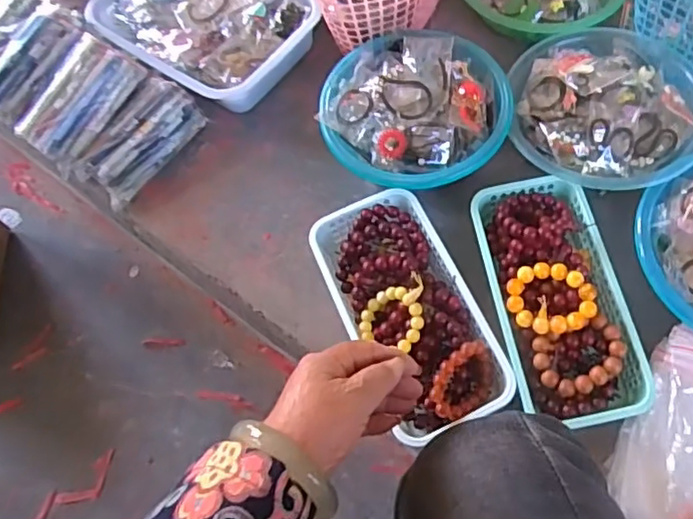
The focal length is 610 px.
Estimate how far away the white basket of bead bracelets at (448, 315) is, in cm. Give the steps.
Edges: (359, 200), (460, 422)
Actual size ≈ 25.6 cm
Size in the image = √((460 − 359)² + (422 − 200)²) = 244 px
Depth = focal length × actual size ÷ size in the image = 610 × 25.6 ÷ 244 = 64.0 cm
